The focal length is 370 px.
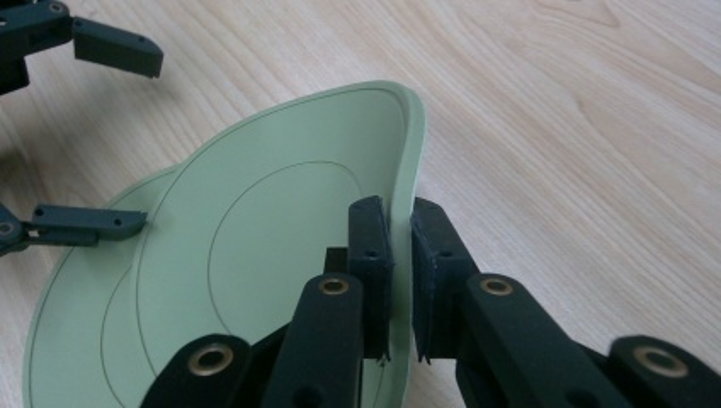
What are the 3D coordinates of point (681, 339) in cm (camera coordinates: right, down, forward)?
(12.6, 5.3, 14.4)

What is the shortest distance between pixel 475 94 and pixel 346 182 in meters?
0.087

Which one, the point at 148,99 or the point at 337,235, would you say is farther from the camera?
the point at 148,99

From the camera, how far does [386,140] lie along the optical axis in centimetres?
14.8

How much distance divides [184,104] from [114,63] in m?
0.038

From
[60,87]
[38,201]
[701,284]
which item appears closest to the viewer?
[701,284]

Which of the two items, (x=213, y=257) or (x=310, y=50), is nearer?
(x=213, y=257)

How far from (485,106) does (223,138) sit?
134mm

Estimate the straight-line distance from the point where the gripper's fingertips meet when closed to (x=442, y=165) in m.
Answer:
0.081

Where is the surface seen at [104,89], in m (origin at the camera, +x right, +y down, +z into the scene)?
(-0.160, -0.073, 0.230)

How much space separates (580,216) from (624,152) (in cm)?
4.0

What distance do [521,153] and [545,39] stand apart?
70mm

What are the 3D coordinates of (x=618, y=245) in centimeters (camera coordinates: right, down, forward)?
(11.2, 1.8, 15.8)

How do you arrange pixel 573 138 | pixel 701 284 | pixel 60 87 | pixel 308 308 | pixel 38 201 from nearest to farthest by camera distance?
1. pixel 308 308
2. pixel 701 284
3. pixel 573 138
4. pixel 38 201
5. pixel 60 87

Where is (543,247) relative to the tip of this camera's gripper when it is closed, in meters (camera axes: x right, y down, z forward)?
(0.072, 0.011, 0.050)

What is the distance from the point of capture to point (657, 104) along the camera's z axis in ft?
0.580

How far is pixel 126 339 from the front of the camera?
0.528 ft

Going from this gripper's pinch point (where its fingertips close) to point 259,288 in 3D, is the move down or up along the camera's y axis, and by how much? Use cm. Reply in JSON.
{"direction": "down", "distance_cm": 2.7}

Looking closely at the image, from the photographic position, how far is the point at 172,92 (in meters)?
0.222

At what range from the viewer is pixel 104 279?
0.174m

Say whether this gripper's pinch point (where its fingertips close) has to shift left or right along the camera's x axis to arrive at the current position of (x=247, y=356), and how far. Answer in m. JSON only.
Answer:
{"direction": "left", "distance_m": 0.027}

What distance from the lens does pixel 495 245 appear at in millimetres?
165

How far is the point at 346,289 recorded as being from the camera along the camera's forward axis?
0.072m

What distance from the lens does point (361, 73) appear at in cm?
20.5

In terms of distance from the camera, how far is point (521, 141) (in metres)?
0.180

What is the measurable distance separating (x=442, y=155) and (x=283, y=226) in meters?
0.085
